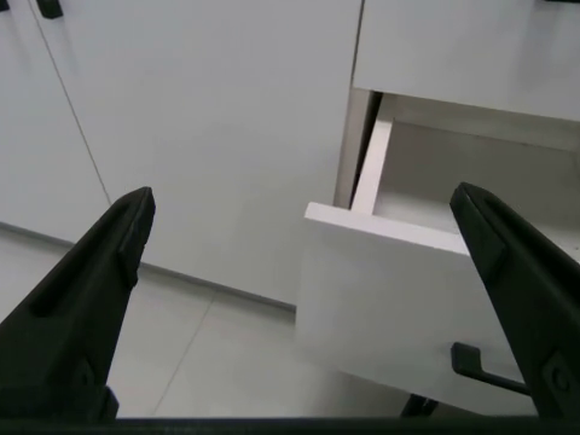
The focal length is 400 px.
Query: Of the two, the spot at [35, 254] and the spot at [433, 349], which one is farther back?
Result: The spot at [35, 254].
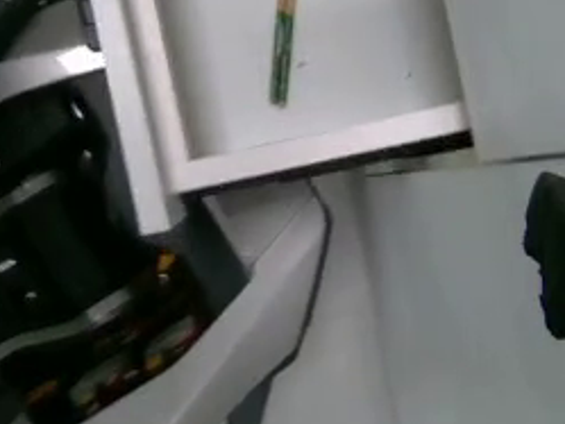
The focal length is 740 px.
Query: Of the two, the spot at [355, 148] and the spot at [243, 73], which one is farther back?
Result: The spot at [243, 73].
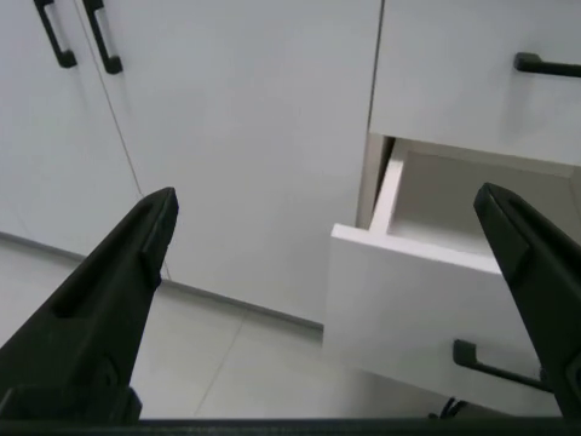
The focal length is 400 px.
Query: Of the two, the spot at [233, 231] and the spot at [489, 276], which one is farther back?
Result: The spot at [233, 231].
